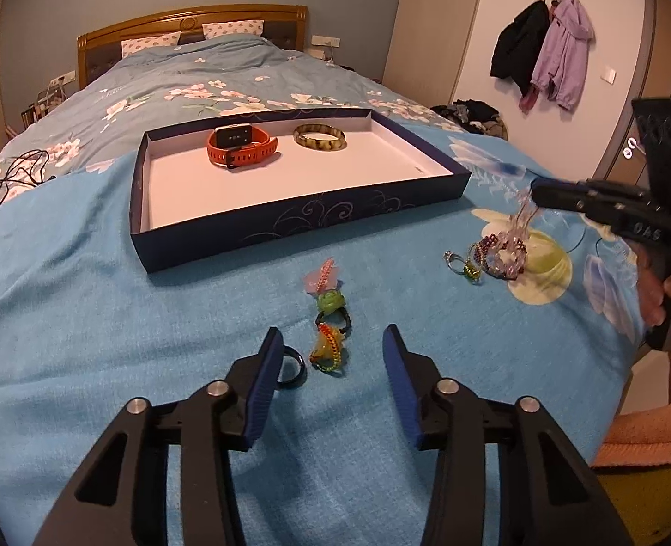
* **pixel (375, 377) distance from viewpoint:** 136mm
* **range to pixel (524, 368):** 148mm
* **farther from lens, pixel (195, 369) or pixel (279, 55):** Pixel (279, 55)
* **range pixel (268, 321) to pixel (375, 377):** 63mm
* **distance from camera to pixel (287, 59):** 1365mm
* **camera range to pixel (191, 351):** 126mm
* **pixel (268, 321) camera depth:** 148mm
* **Euclidean pixel (191, 351)–pixel (524, 368):** 198mm
